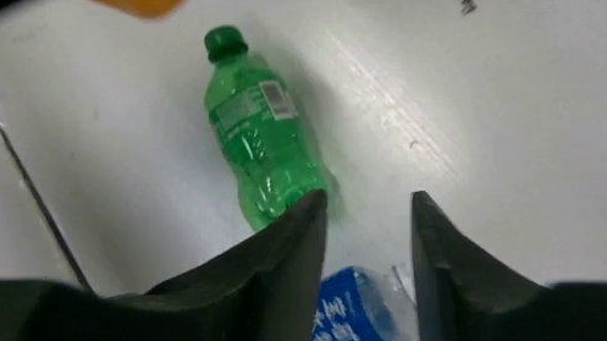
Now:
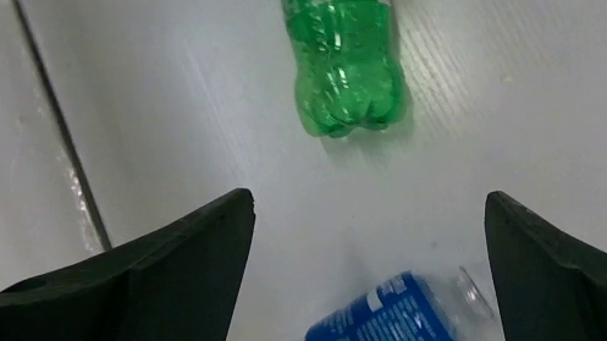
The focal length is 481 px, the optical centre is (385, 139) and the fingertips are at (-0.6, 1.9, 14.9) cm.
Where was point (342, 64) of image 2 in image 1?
[271, 168]
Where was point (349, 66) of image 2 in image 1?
[277, 170]
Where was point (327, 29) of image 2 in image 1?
[253, 147]
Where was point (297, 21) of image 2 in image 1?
[229, 146]
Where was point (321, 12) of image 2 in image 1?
[245, 136]
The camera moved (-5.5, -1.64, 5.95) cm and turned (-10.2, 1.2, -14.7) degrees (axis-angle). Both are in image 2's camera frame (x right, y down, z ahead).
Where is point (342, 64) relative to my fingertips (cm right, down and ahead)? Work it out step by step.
Match in image 1: (271, 168)
Lens distortion: small
With the camera's turn undone = (271, 168) rotated by (10.2, -1.2, 14.7) degrees = (266, 51)
Shift in x = 266 - 342 = -76 px
Pixels from centre = 266 - 385 = -119 px
Depth = (focal length * move right - pixels from centre * move ahead) / shift = (481 * (-5.5) - (-119) * 5.95) / (-76) = (-2645.5 - (-708.05)) / (-76) = -1937.45 / (-76) = 25.5 cm
Right of the camera = (x - centre x) * depth / focal length = (342 - 385) * 25.5 / 481 = -2.3 cm
Down from the camera = (y - centre y) * depth / focal length = (64 - 139) * 25.5 / 481 = -4.0 cm
From the fingertips = (right, down, depth) - fingertips = (-2.3, -4.0, 25.5) - (-0.6, 1.9, 14.9) = (-1.7, -5.9, 10.6) cm
Between the fingers? no
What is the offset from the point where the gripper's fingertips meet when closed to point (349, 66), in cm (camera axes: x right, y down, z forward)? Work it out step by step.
Match in image 1: (277, 170)
Lens distortion: small
With the camera's turn undone = (277, 170) rotated by (10.2, -1.2, 14.7) degrees = (272, 55)
Shift in x = 272 - 349 = -77 px
Pixels from centre = 272 - 385 = -113 px
Depth = (focal length * move right - pixels from centre * move ahead) / shift = (481 * (-5.5) - (-113) * 5.95) / (-77) = (-2645.5 - (-672.35)) / (-77) = -1973.15 / (-77) = 25.6 cm
Right of the camera = (x - centre x) * depth / focal length = (349 - 385) * 25.6 / 481 = -1.9 cm
Down from the camera = (y - centre y) * depth / focal length = (66 - 139) * 25.6 / 481 = -3.9 cm
From the fingertips = (right, down, depth) - fingertips = (-1.9, -3.9, 25.6) - (-0.6, 1.9, 14.9) = (-1.3, -5.8, 10.7) cm
Between the fingers? no
